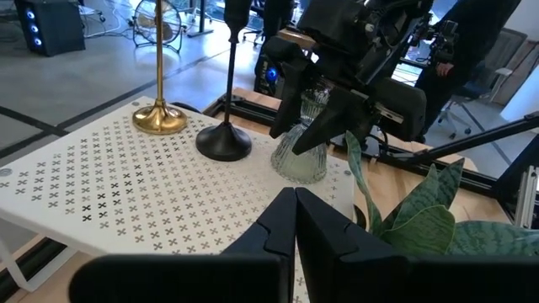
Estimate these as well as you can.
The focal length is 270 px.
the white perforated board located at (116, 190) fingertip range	8.3 in
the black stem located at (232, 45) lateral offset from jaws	1.9 in left
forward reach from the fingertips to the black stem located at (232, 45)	7.8 in
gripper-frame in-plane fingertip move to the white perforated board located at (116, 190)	6.1 in left, then 2.5 in down
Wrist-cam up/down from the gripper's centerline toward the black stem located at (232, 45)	up
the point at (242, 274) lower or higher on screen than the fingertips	lower
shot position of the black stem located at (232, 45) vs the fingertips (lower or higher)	higher
